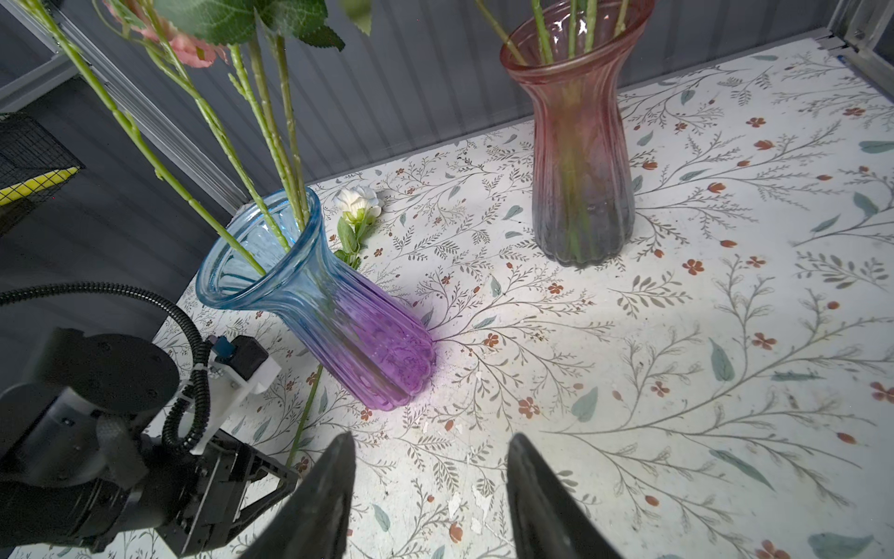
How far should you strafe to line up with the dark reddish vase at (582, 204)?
Around 14.3 cm to the right.
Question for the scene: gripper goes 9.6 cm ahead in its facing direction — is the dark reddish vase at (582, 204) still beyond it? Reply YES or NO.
YES.
